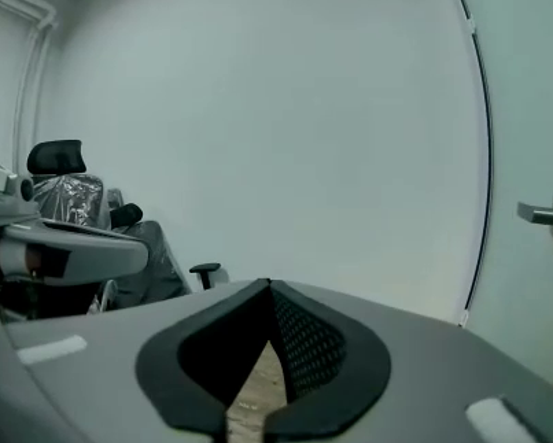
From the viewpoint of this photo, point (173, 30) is 35in away.
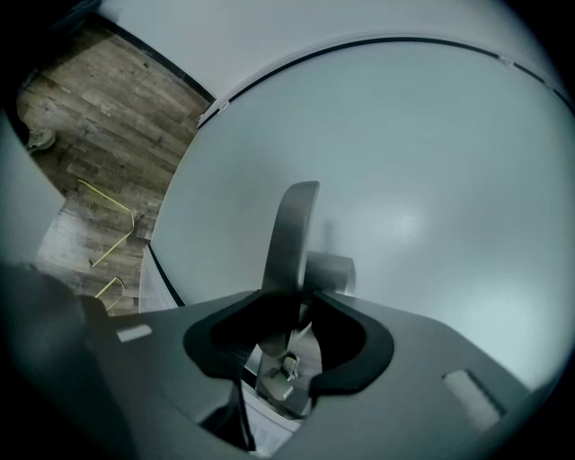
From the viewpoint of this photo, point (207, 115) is 24in away.
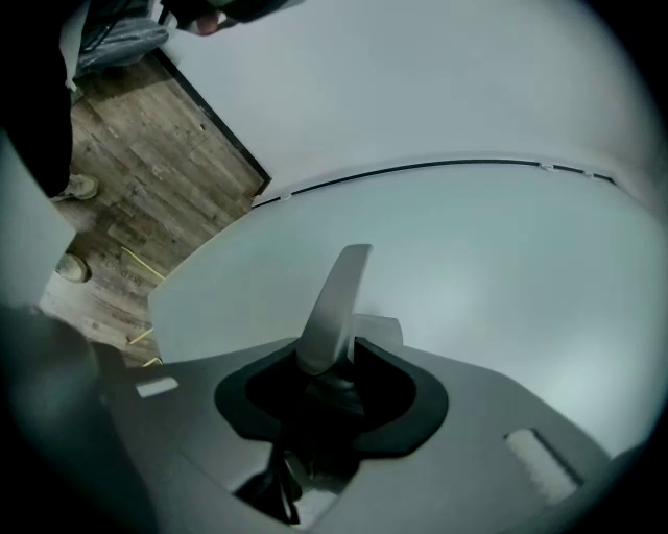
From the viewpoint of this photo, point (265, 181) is 38in away.
